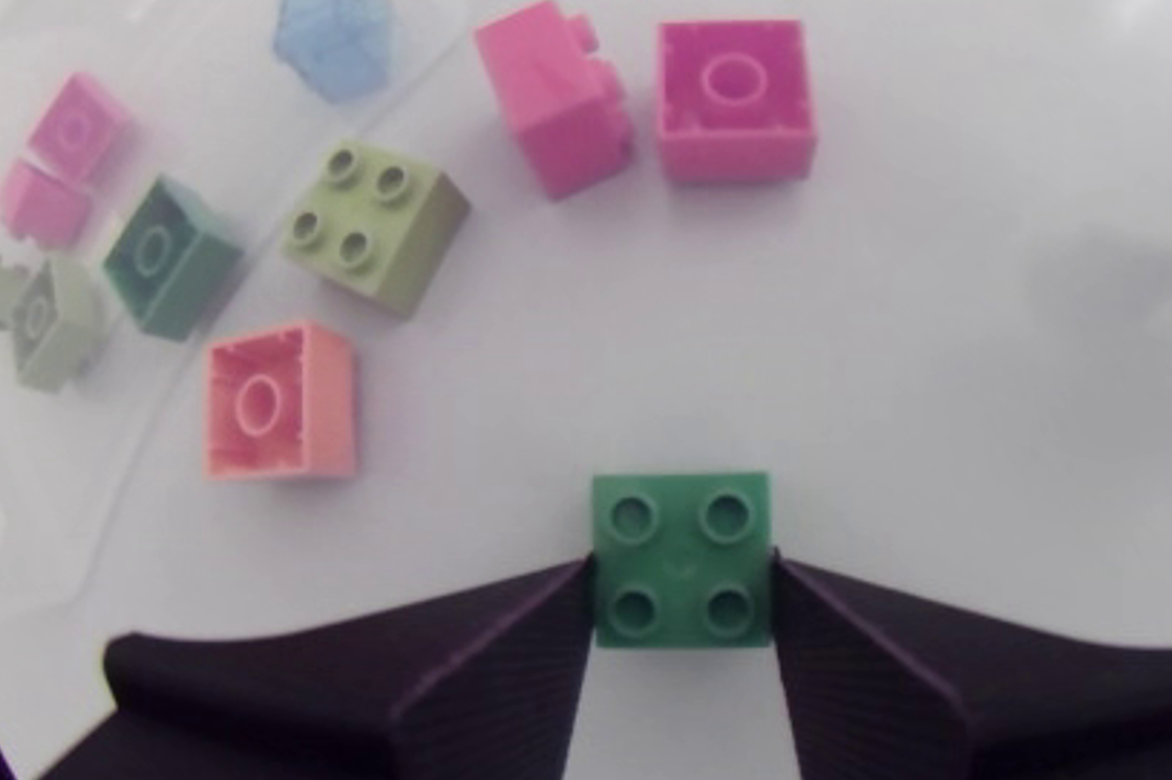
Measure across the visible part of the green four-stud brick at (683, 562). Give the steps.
True size ≈ 2.8 cm
Opposite edges: (683, 476), (683, 649)
Apparent size = 649 - 476 = 173 px
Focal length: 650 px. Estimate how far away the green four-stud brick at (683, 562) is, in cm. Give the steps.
Depth = focal length · true size / apparent size = 650 · 2.8 / 173 = 10.5 cm
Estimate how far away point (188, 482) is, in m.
0.140
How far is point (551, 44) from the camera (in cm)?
11.5
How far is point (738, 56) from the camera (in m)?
0.122
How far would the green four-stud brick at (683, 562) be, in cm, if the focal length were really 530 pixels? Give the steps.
Depth = focal length · true size / apparent size = 530 · 2.8 / 173 = 8.6 cm
